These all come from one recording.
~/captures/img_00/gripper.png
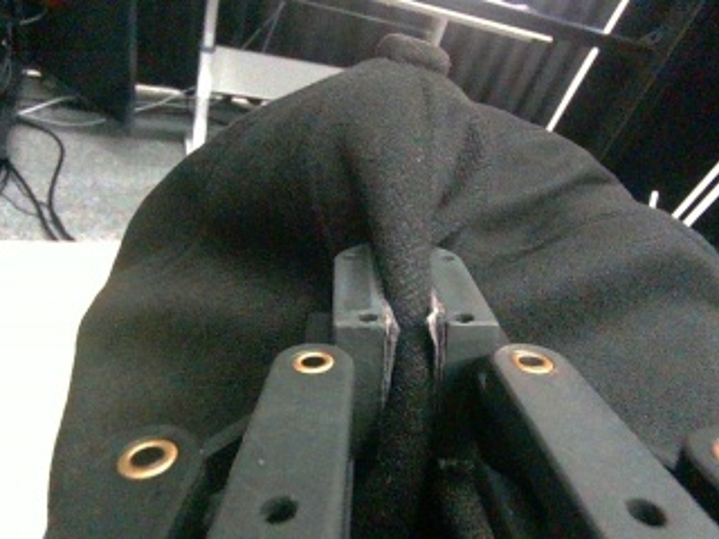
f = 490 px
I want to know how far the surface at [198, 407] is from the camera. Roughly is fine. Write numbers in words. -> four inches
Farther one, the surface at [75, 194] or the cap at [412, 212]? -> the surface at [75, 194]
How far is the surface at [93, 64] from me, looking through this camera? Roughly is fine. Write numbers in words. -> fifty-four inches
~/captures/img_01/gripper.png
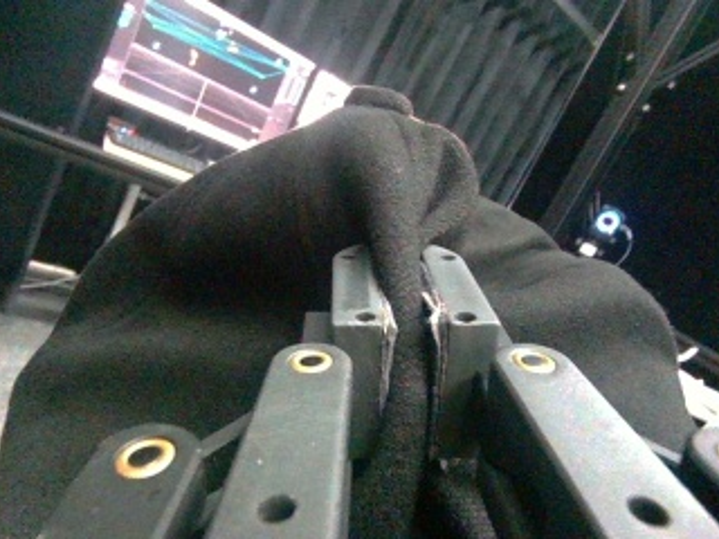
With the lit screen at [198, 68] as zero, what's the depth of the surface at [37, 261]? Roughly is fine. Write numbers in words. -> thirteen inches
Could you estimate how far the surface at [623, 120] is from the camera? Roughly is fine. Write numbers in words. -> fifty-five inches
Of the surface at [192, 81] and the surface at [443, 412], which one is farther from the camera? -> the surface at [192, 81]
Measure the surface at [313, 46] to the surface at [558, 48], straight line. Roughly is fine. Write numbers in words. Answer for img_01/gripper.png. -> forty-five inches
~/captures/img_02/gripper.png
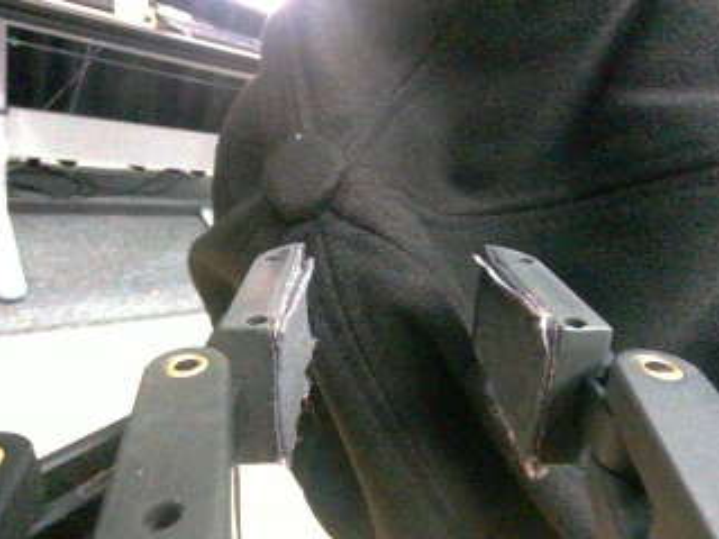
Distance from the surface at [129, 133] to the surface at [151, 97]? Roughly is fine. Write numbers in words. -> eight inches
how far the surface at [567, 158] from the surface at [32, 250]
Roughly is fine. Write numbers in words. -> sixty-two inches
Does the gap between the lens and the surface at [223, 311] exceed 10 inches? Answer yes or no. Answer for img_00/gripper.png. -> no
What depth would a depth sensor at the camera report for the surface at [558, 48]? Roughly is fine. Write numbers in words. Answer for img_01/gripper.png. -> eighty-five inches
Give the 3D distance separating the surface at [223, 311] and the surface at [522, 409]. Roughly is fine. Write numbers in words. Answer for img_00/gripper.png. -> three inches
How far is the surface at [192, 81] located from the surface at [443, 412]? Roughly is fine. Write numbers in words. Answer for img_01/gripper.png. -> fifty-eight inches
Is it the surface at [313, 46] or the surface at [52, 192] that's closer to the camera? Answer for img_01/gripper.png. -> the surface at [52, 192]
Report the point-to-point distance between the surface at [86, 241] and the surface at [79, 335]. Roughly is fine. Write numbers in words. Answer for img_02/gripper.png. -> seventeen inches
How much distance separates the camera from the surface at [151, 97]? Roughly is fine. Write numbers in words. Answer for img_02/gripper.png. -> sixty-three inches
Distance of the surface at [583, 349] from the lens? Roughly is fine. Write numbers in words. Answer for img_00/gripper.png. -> five inches
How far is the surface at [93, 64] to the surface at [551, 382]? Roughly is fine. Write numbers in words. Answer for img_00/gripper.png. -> sixty-five inches
